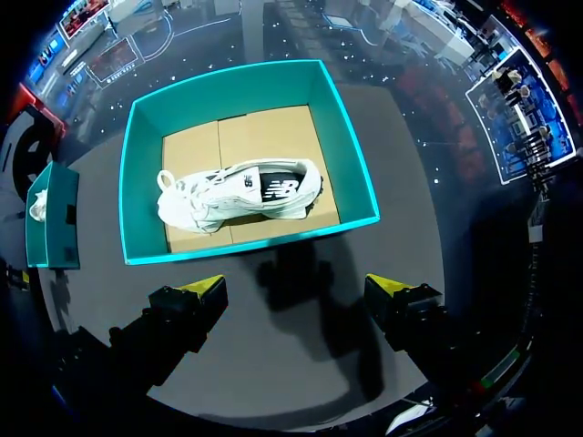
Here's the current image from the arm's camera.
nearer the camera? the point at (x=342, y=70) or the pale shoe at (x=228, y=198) the pale shoe at (x=228, y=198)
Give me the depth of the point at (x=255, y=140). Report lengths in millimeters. roughly 379 millimetres
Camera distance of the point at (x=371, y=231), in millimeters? roughly 382 millimetres
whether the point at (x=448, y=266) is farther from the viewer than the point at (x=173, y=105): yep
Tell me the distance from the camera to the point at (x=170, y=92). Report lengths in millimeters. roughly 250 millimetres
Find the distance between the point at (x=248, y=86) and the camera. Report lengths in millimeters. roughly 305 millimetres
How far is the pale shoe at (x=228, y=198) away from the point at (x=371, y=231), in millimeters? roughly 290 millimetres
